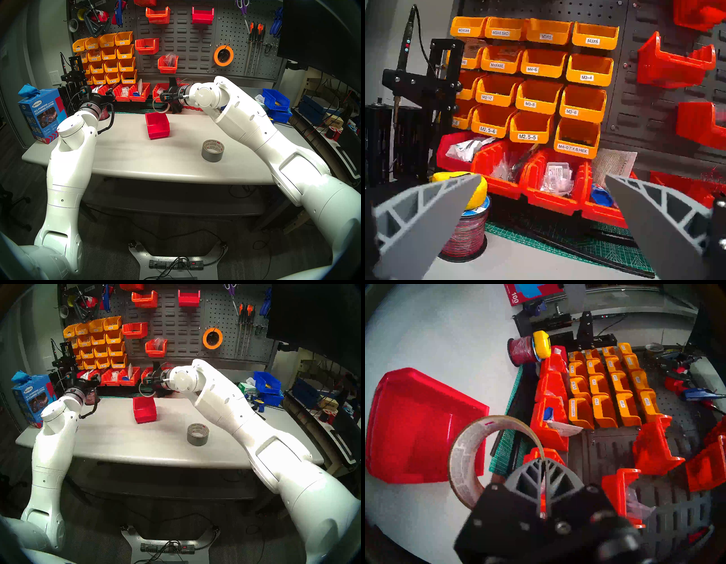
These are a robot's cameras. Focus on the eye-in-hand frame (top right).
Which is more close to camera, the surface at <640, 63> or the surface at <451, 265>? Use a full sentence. When the surface at <640, 63> and the surface at <451, 265> are compared by distance to the camera, the closer is the surface at <451, 265>.
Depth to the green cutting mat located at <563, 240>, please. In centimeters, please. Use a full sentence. The depth of the green cutting mat located at <563, 240> is 38.8 centimeters.
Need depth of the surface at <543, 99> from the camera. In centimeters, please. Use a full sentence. The camera sees the surface at <543, 99> at a depth of 46.2 centimeters.
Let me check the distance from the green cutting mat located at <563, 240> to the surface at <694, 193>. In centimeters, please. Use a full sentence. The actual distance between the green cutting mat located at <563, 240> and the surface at <694, 193> is close to 29.3 centimeters.
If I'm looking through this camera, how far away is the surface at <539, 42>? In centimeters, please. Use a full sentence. The estimated depth of the surface at <539, 42> from the camera is 43.0 centimeters.
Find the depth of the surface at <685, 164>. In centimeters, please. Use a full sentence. The camera is separated from the surface at <685, 164> by 44.0 centimeters.
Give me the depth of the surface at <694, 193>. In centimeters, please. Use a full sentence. From the lens, the surface at <694, 193> is about 37.4 centimeters away.
